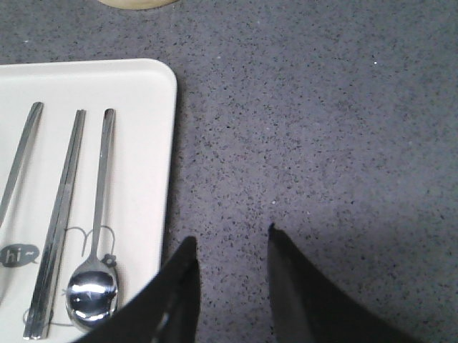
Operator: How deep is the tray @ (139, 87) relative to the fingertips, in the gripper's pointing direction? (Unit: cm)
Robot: About 23.7 centimeters.
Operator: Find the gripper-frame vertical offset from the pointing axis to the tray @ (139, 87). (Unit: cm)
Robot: Shift 2.1 centimeters up.
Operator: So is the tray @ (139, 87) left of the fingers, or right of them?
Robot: Pretty sure it's left.
